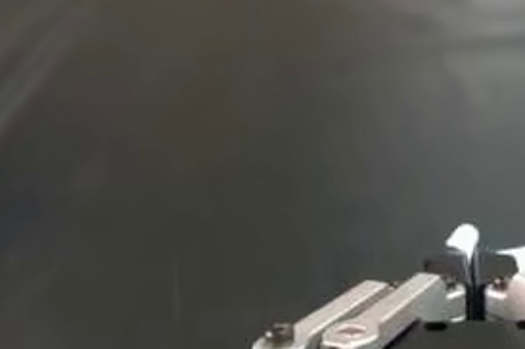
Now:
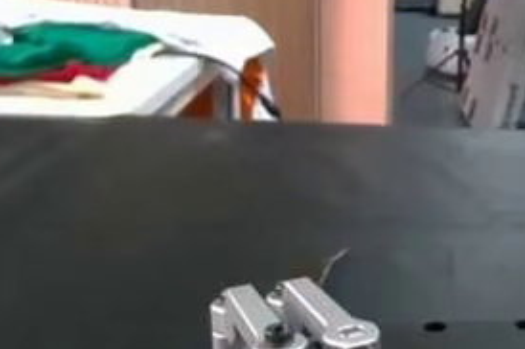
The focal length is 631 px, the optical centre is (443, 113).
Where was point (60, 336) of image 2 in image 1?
[202, 225]
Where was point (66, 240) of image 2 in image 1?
[157, 105]
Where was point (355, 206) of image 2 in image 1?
[471, 25]
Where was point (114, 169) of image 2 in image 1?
[174, 9]
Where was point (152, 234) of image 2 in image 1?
[253, 87]
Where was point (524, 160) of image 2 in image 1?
out of view
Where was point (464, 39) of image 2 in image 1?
out of view
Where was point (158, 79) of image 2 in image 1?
out of view
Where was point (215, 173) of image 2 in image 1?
[293, 1]
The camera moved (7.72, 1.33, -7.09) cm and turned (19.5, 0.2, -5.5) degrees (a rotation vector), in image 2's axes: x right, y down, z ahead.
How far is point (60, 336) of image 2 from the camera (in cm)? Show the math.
In image 1: (202, 225)
Lens distortion: small
Without the rotation = (202, 225) rotated by (-19.5, -0.2, 5.5) degrees = (147, 442)
Disparity in y = 442 − 336 = 106 px
Pixels from centre = 442 − 113 = 329 px
Depth = (focal length × move down − pixels from centre × move ahead) ÷ disparity = (631 × 1.33 − 329 × (-7.09)) ÷ 106 = (839.23 − (-2332.61)) ÷ 106 = 3171.84 ÷ 106 = 29.9 cm
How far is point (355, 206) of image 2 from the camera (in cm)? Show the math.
In image 1: (471, 25)
Lens distortion: small
Without the rotation = (471, 25) rotated by (-19.5, -0.2, 5.5) degrees = (467, 245)
Disparity in x = 467 − 355 = 112 px
Pixels from centre = 467 − 443 = 24 px
Depth = (focal length × move right − pixels from centre × move ahead) ÷ disparity = (631 × 7.72 − 24 × (-7.09)) ÷ 112 = (4871.32 − (-170.16)) ÷ 112 = 5041.48 ÷ 112 = 45.0 cm
